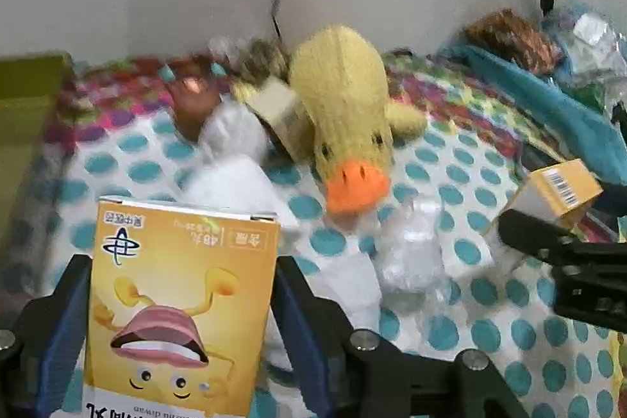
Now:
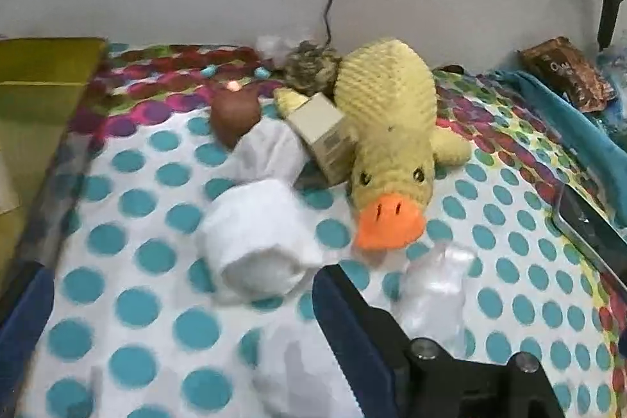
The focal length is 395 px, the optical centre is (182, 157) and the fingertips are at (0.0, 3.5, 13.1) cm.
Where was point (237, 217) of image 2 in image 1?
[212, 191]
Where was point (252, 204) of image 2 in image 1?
[225, 181]
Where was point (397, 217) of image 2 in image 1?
[362, 180]
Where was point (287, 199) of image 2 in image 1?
[257, 173]
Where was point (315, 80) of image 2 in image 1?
[268, 72]
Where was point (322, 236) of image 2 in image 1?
[294, 210]
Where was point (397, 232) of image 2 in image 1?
[364, 193]
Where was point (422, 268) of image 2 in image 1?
[395, 223]
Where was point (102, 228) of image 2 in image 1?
[84, 226]
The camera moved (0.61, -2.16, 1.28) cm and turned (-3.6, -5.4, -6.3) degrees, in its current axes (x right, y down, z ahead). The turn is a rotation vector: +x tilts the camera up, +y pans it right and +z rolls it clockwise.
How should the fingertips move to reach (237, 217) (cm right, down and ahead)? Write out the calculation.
Same point in image 1: (212, 191)
Lens distortion: small
Without the rotation = (212, 191) rotated by (3.6, 5.4, 6.3) degrees = (247, 172)
Shift in y = 172 - 217 = -45 px
Pixels from centre = 172 - 157 = 15 px
Depth = (focal length × move down - pixels from centre × move ahead) / shift = (395 × (-2.16) - 15 × 1.28) / (-45) = (-853.2 - 19.2) / (-45) = -872.4 / (-45) = 19.4 cm
Right of the camera = (x - centre x) × depth / focal length = (237 - 182) × 19.4 / 395 = 2.7 cm
Down from the camera = (y - centre y) × depth / focal length = (217 - 157) × 19.4 / 395 = 2.9 cm
From the fingertips = (right, down, depth) - fingertips = (2.7, 2.9, 19.4) - (0.0, 3.5, 13.1) = (2.7, -0.6, 6.3) cm
Would the fingertips close on that exact spot? no
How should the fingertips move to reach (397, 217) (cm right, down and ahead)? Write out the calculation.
Same point in image 1: (362, 180)
Lens distortion: too large to triangulate
Estimated depth ≈ 20.8 cm
Right of the camera ≈ 12.8 cm
Down from the camera ≈ 3.6 cm
From the fingertips = (right, down, depth) - fingertips = (12.8, 3.6, 20.8) - (0.0, 3.5, 13.1) = (12.8, 0.1, 7.7) cm
Would the fingertips close on that exact spot? no
